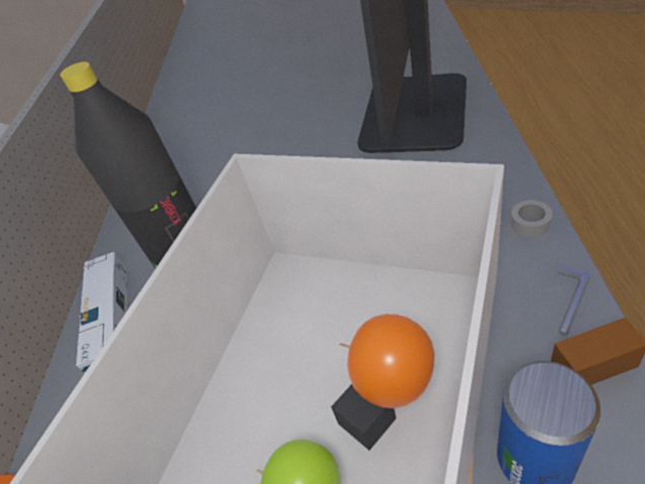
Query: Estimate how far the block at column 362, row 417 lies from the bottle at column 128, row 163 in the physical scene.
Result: 14.0 inches
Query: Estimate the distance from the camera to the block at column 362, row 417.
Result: 18.5 inches
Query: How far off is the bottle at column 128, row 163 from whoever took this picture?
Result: 21.1 inches
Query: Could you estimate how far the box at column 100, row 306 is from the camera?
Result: 25.6 inches
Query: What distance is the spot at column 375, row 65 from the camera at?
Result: 20.8 inches
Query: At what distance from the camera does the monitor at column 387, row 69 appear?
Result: 23.2 inches
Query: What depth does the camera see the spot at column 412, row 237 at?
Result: 23.2 inches
